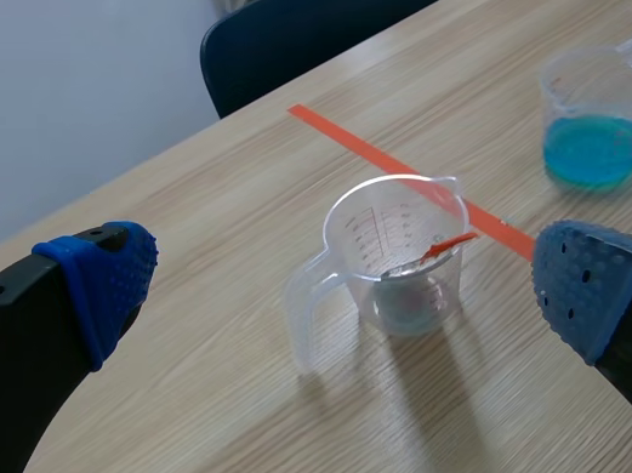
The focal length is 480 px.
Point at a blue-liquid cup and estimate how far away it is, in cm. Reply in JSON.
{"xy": [596, 127], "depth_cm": 36.1}
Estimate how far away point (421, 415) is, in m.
0.31
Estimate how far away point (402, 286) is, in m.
0.30
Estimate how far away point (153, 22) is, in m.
1.21
